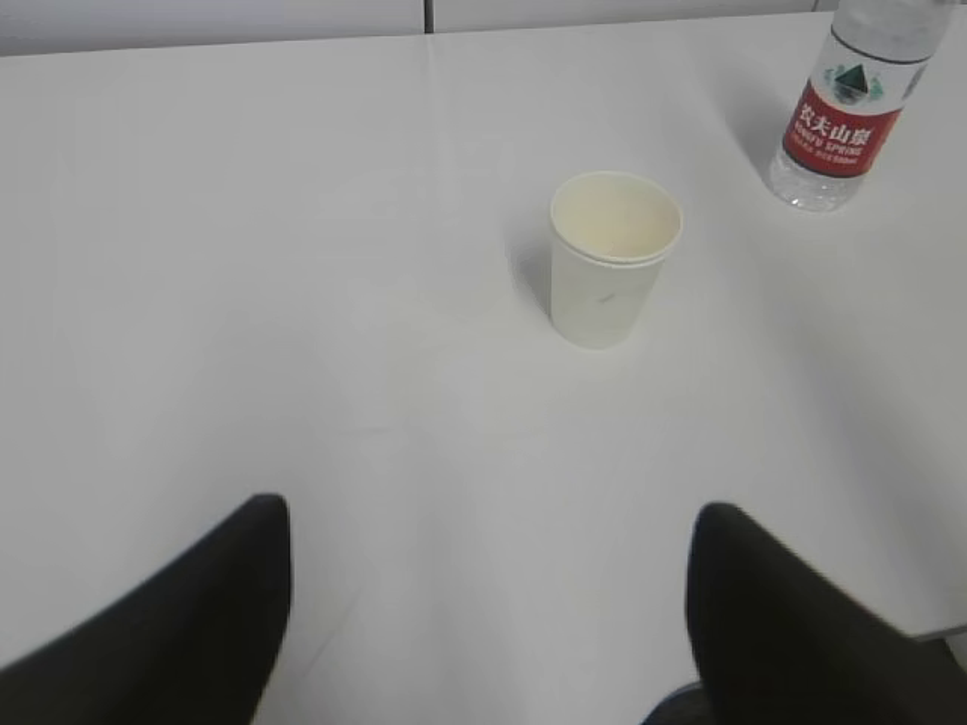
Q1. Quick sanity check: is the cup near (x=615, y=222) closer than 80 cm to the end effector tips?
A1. Yes.

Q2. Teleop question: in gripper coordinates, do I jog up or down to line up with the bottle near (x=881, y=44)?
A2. Up.

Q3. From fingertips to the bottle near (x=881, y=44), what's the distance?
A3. 434 mm.

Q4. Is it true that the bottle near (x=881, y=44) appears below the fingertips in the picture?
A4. No.

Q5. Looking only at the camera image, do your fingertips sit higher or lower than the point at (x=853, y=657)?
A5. Higher.

